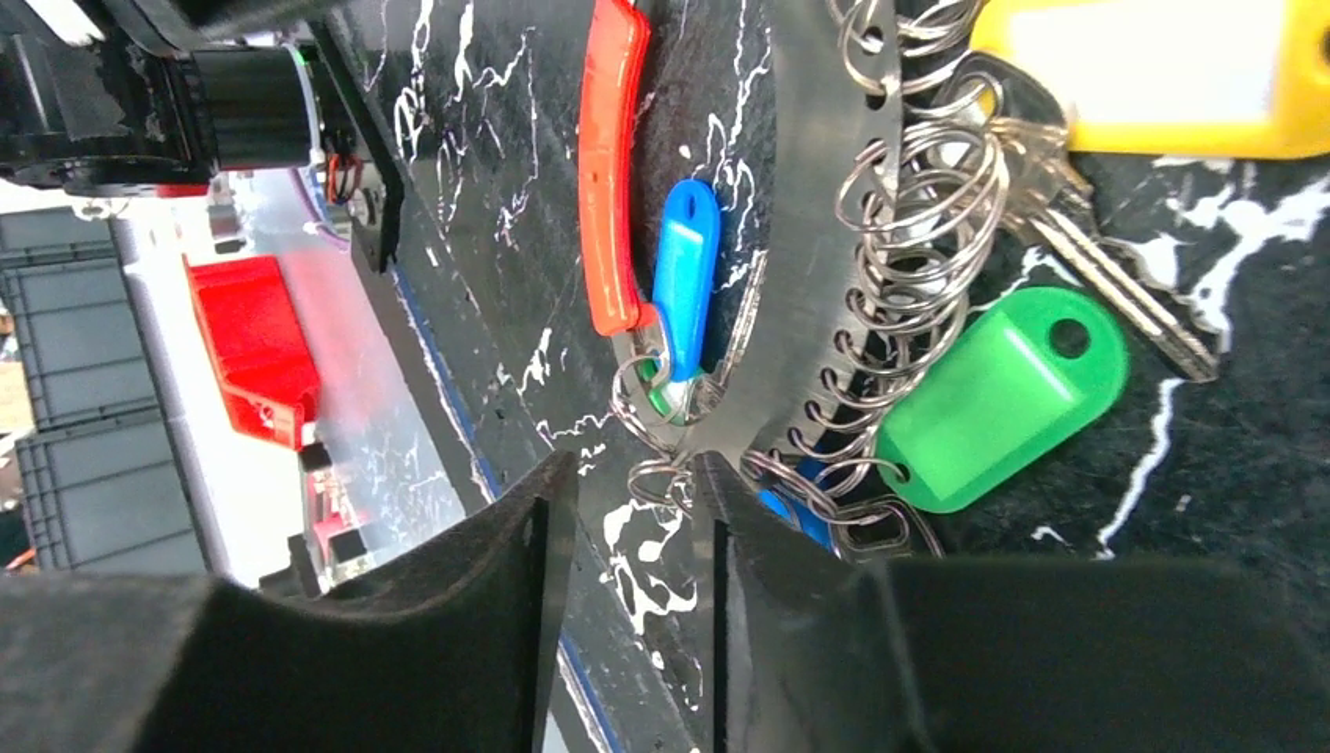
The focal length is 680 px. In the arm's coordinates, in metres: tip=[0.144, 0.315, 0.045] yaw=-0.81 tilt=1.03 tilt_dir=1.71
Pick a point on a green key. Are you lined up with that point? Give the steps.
Green key: at (1028, 380)
Spot straight below the gripper: (709, 438)
Gap right in the image ≈ 0.068 m
Gap up in the image ≈ 0.033 m
Image right, in the arm's axes = (cos(yaw), sin(yaw)) = (cos(-0.81), sin(-0.81)) = (0.689, -0.724)
Image up, in the arm's axes = (-sin(yaw), cos(yaw)) = (0.724, 0.689)
Move = gap right × image right + gap up × image up = 0.068 × (0.689, -0.724) + 0.033 × (0.724, 0.689) = (0.071, -0.026) m
Target = tip + move = (0.144, 0.315) + (0.071, -0.026) = (0.215, 0.289) m
Distance to move = √(0.071² + (-0.026)²) = 0.076 m
Lined up (within 0.02 m)? 0.076 ≥ 0.02, so no
